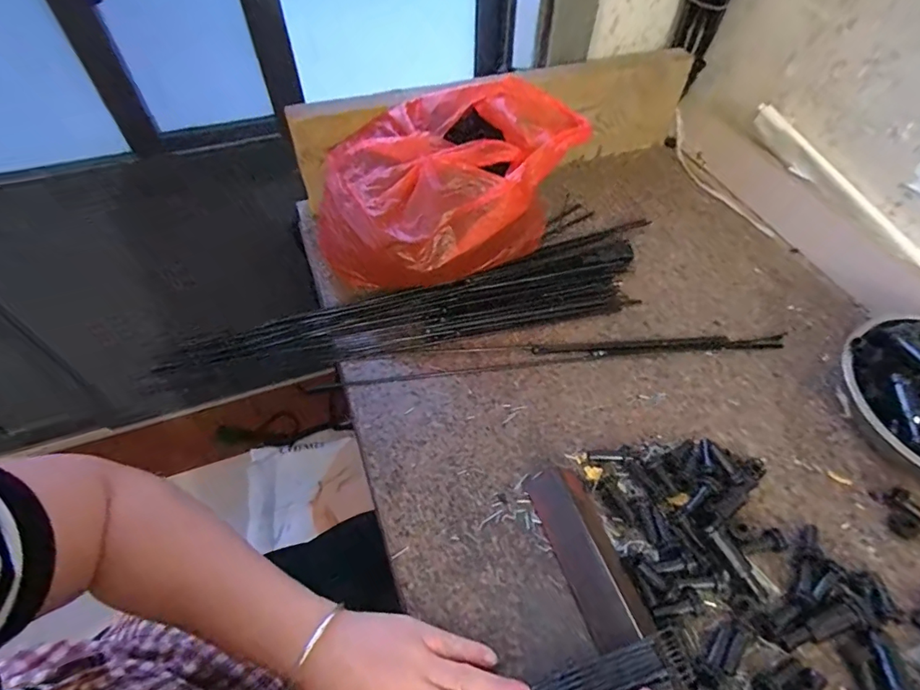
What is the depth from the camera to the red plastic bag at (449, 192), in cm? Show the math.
Edges: (316, 225), (592, 132)
True span across the view ~ 32.8 cm
Span in pixels = sqrt((592 - 316)**2 + (225 - 132)**2) = 291 px
Focal length ~ 470 px
Distance from the camera = focal length * true span / span in pixels = 470 * 32.8 / 291 = 53.0 cm
